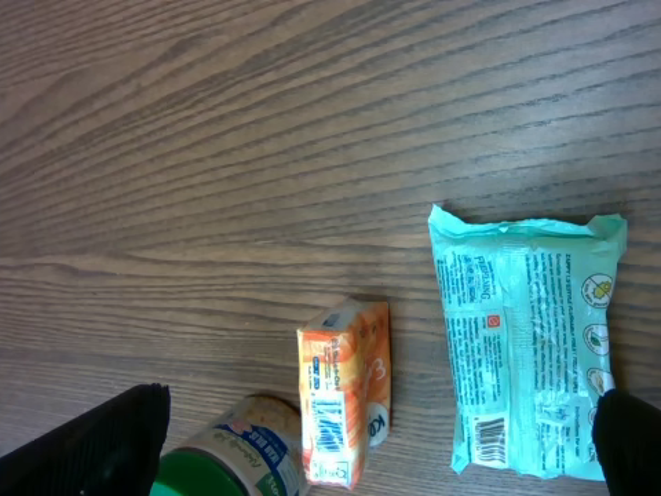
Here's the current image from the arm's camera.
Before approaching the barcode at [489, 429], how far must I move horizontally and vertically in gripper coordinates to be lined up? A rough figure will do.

Right 2 inches, down 3 inches

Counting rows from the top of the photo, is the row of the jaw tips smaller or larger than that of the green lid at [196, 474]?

Smaller

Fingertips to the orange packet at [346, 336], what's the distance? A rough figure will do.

Approximately 4 inches

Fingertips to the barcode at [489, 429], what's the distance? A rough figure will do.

Approximately 5 inches

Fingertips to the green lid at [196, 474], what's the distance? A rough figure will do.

Approximately 6 inches

